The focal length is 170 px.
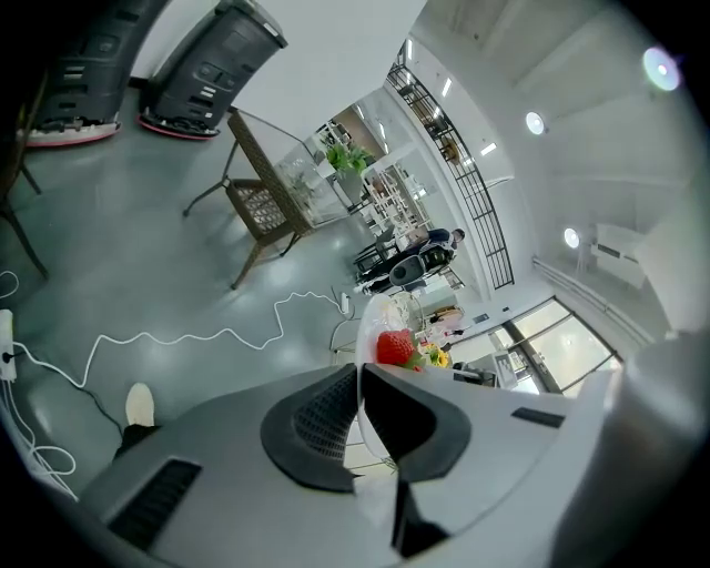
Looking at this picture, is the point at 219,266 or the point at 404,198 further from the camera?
the point at 404,198

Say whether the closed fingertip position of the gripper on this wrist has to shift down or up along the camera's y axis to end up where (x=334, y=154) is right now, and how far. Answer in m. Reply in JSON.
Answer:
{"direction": "up", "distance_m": 0.790}

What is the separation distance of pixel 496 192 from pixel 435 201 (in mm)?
2057

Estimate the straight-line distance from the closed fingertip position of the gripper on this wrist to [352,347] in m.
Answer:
1.550

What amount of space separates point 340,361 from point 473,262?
4960mm

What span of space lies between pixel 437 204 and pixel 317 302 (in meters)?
4.762

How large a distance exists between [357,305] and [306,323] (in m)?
0.935

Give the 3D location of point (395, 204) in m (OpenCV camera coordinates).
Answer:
(1.114, -2.301, 4.582)

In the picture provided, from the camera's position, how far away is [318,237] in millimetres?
1969

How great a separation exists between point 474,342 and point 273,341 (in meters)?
5.349

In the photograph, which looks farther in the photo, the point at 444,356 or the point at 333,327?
the point at 333,327

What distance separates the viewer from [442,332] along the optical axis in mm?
1042

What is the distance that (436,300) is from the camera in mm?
5057

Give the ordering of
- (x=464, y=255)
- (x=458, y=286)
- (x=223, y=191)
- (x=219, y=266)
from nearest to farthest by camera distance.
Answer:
(x=219, y=266) → (x=223, y=191) → (x=464, y=255) → (x=458, y=286)

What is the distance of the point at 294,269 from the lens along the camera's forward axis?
1365mm

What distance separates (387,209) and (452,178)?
2.072 meters

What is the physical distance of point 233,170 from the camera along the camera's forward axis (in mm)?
1057

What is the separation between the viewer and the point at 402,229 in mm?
4750

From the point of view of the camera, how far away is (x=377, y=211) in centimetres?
475.4

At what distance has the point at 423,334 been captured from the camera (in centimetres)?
108.7

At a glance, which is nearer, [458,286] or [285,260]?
[285,260]

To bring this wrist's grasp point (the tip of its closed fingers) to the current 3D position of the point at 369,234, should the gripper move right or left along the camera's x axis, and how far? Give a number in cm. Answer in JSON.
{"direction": "right", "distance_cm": 33.5}

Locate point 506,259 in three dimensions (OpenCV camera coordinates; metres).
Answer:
(4.887, -0.789, 4.404)

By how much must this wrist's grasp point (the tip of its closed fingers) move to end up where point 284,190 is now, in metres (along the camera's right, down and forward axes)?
(-0.259, -0.374, 0.399)

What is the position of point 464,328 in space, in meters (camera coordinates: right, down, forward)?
(3.179, 1.371, 4.406)

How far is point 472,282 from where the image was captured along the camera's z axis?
15.878 feet

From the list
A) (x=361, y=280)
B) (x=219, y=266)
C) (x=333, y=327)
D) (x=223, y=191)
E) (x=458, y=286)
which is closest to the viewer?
(x=219, y=266)
